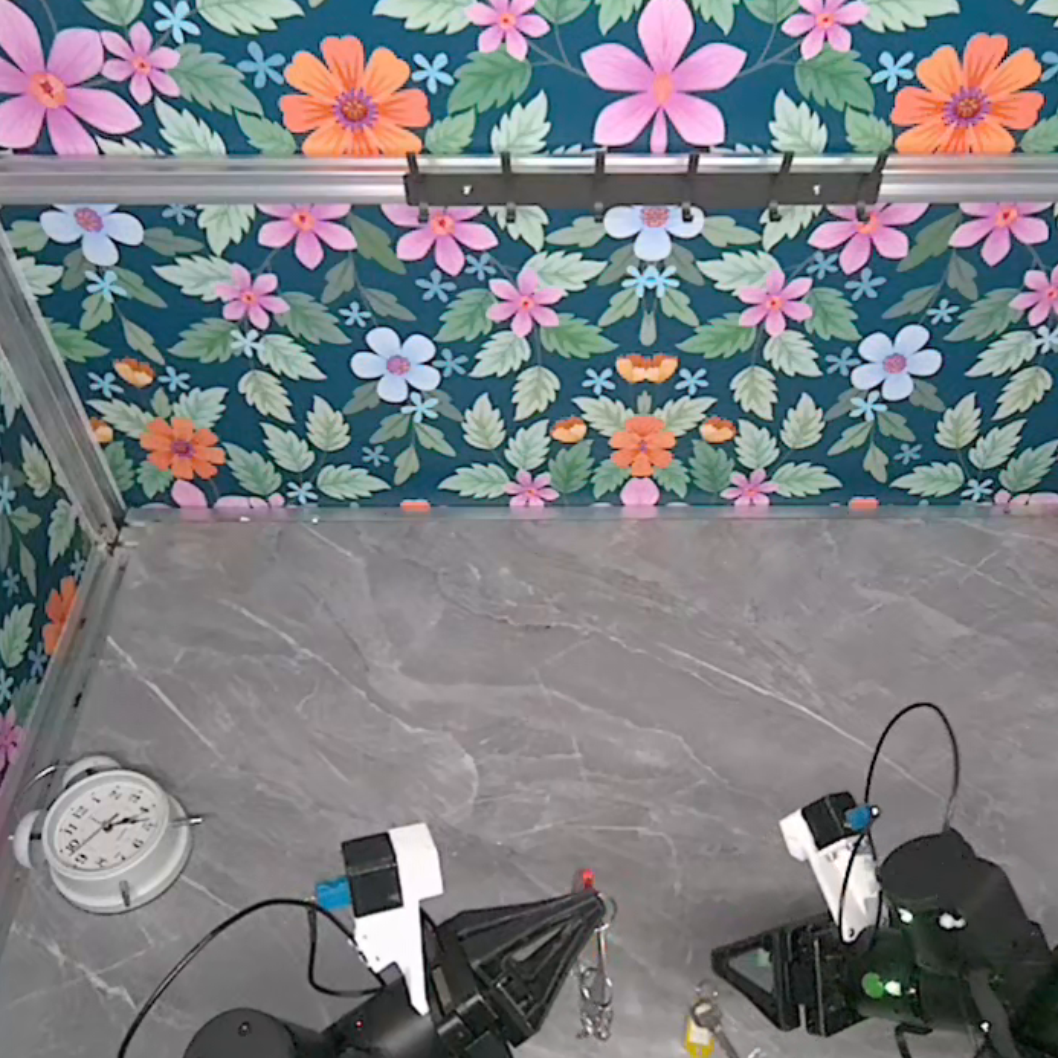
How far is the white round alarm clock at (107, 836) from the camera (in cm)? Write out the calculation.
Endpoints: (27, 809), (187, 864)
True size ≈ 13.8 cm
Size in pixels = sqrt((187 - 27)^2 + (864 - 809)^2) = 169 px
Focal length ≈ 1120 px
Depth = focal length * true size / size in pixels = 1120 * 13.8 / 169 = 91.5 cm
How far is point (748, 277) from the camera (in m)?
1.047
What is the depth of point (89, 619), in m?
1.203
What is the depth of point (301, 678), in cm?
110.3
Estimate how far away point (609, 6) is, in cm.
85.2
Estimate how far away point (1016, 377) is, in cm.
113.6
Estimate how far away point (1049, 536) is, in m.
1.223
